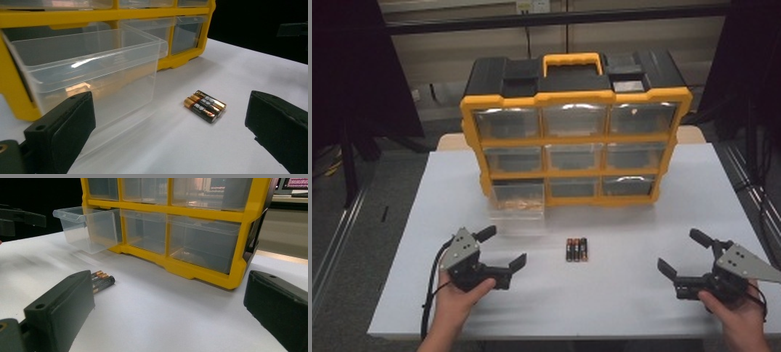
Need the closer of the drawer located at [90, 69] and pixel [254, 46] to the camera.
drawer located at [90, 69]
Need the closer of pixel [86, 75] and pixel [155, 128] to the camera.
pixel [86, 75]
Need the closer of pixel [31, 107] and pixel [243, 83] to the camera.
pixel [31, 107]
